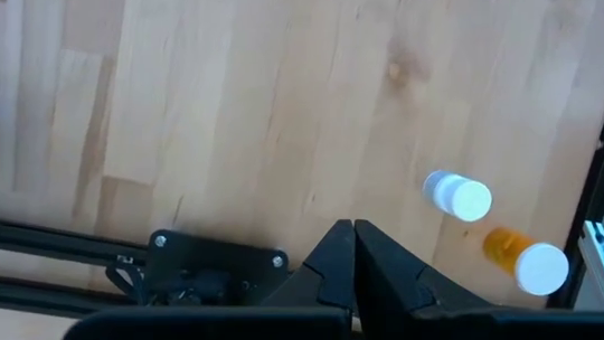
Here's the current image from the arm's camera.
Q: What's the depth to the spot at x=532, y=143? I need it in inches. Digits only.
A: 14.0
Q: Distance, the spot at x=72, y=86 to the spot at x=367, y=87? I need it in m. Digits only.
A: 0.266
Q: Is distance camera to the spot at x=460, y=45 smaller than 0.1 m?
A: nope
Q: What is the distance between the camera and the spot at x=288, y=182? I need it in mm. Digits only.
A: 350
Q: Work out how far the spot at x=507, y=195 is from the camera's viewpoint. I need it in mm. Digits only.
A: 362
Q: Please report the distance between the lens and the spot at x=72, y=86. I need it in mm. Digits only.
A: 330
